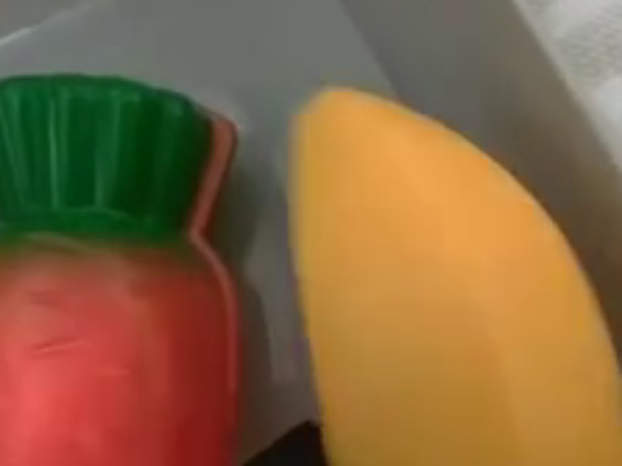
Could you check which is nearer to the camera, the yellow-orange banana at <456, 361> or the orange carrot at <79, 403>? The yellow-orange banana
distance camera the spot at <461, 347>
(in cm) 7.4cm
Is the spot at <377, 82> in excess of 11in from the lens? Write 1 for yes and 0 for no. 0
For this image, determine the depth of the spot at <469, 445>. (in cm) 7.3cm
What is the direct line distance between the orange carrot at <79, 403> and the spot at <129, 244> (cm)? 1.9cm
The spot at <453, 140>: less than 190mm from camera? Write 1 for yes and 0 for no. 1
